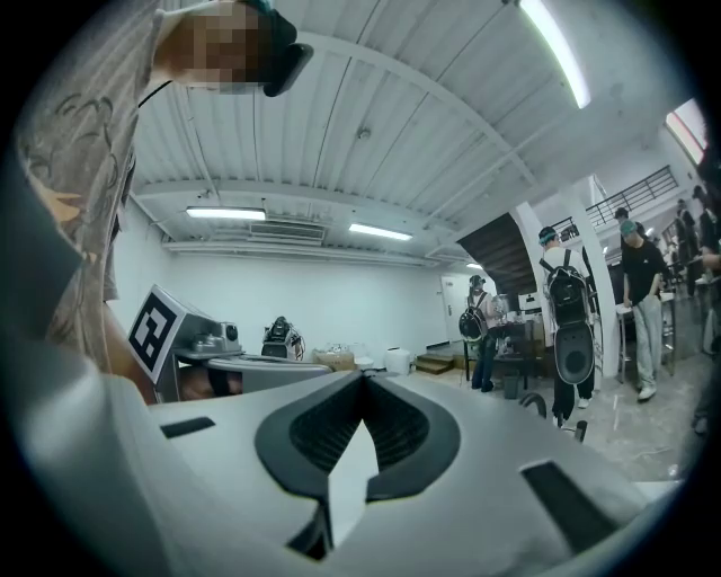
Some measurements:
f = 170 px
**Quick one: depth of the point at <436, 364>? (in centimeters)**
310.3cm

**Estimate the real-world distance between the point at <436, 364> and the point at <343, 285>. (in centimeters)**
258.0cm

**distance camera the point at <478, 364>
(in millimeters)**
1957mm

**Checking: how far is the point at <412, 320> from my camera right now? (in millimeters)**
4070mm

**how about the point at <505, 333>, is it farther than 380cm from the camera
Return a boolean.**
false

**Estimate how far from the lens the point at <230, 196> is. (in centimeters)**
190.1cm

